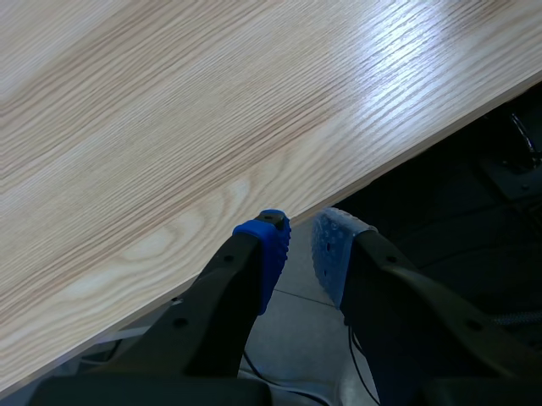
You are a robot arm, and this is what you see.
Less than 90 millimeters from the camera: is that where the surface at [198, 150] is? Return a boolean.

false

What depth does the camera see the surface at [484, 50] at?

About 6.1 inches.

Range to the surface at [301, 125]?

Around 7.0 inches.

